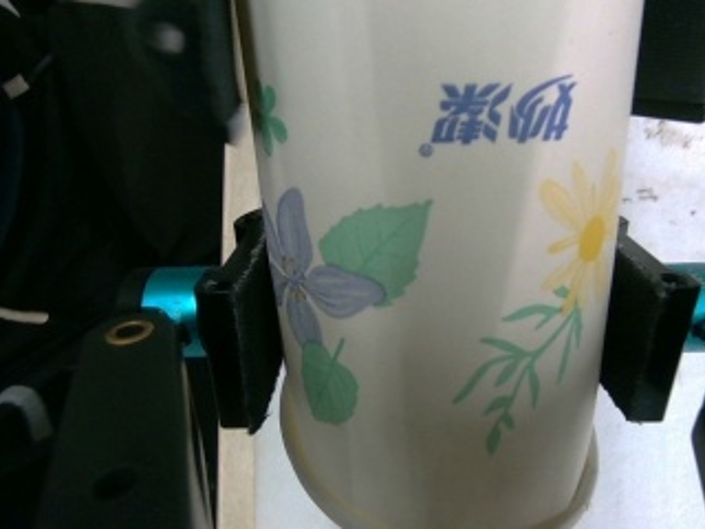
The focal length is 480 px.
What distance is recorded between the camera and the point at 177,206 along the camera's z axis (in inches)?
13.21

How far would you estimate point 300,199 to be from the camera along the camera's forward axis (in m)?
0.073

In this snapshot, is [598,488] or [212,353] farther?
[598,488]

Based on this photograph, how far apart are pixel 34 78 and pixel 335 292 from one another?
12.10 inches

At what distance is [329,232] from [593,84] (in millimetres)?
41

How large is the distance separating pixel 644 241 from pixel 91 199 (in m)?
0.308

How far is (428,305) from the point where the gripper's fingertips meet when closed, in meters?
0.041

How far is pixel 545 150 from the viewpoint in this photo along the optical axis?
62 mm

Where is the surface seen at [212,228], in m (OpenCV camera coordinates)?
(-0.099, -0.026, 0.352)

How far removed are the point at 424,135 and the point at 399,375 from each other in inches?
1.46

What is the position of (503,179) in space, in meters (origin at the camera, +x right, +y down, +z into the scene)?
(0.020, -0.011, 0.063)

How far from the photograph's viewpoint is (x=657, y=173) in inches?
7.70

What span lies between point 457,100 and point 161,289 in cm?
6.1

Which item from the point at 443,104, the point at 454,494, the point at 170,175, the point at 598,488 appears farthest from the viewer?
the point at 170,175

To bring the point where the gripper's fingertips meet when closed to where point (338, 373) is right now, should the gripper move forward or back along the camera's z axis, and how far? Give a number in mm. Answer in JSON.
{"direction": "back", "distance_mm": 31}

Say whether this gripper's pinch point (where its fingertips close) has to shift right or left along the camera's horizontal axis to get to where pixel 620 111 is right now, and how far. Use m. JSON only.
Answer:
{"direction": "right", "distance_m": 0.021}

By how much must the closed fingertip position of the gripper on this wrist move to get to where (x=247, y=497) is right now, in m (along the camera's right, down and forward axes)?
(-0.055, 0.078, 0.065)

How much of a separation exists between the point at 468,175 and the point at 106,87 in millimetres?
322

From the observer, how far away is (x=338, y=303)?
7.6 cm

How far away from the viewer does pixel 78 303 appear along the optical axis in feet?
0.998

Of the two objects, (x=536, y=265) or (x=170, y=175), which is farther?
(x=170, y=175)

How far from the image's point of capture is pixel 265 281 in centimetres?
9.3

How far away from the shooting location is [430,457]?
0.260 feet

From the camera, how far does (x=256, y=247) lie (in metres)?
0.096

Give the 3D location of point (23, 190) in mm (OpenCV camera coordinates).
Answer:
(-182, -41, 278)

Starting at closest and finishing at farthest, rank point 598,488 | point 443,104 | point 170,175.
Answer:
point 443,104, point 598,488, point 170,175
